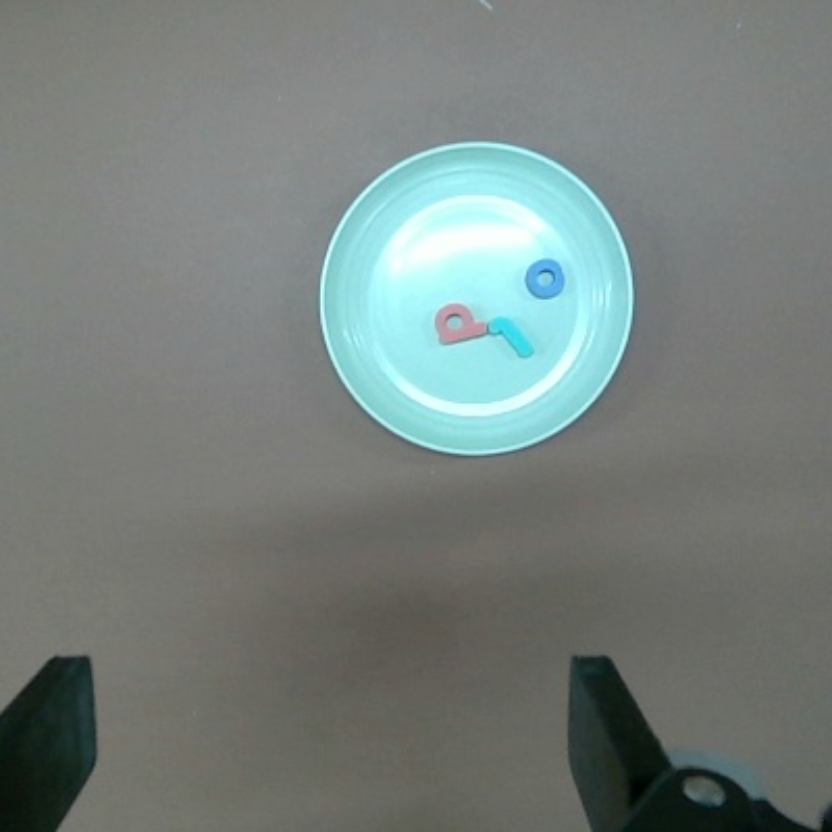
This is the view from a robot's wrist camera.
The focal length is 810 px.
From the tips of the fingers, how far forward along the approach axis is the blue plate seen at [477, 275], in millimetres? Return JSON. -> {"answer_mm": 376}
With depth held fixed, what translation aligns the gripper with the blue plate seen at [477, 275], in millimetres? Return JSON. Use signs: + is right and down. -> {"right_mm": 70, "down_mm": -91}
